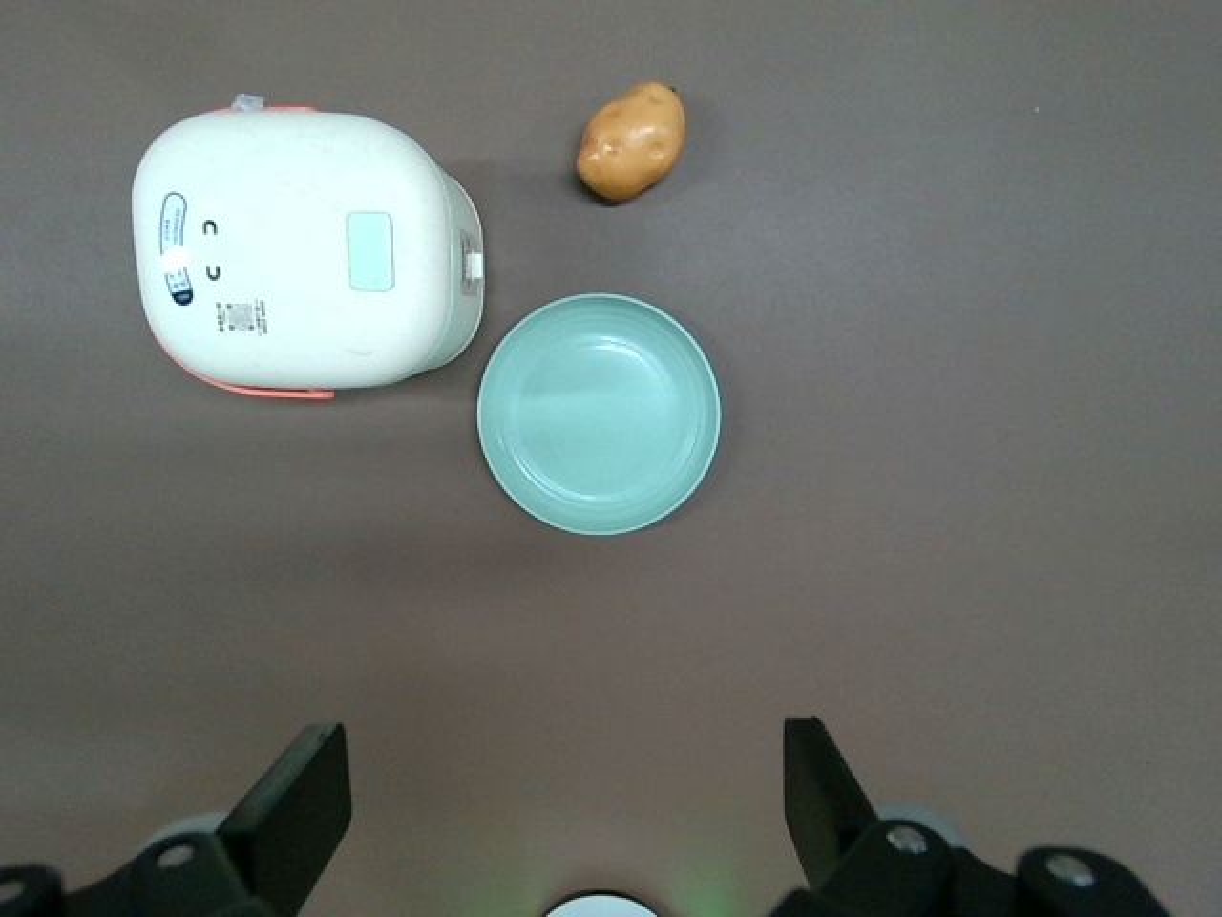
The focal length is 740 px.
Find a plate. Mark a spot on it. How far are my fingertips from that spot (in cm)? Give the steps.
Where the fingertips would meet: pixel (573, 713), depth: about 15.5 cm
Plate: pixel (600, 402), depth: about 61.7 cm
Forward = object depth - fingertip depth = 61.7 - 15.5 = 46.2 cm
Right of the fingertips: about -0.6 cm
Down from the fingertips: about -10.2 cm
Distance = sqrt(forward^2 + right^2 + down^2) = sqrt(46.2^2 + (-0.6)^2 + (-10.2)^2) = 47.3 cm
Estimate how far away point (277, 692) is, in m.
0.678
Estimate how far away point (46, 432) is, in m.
0.640
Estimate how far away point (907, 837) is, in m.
0.094
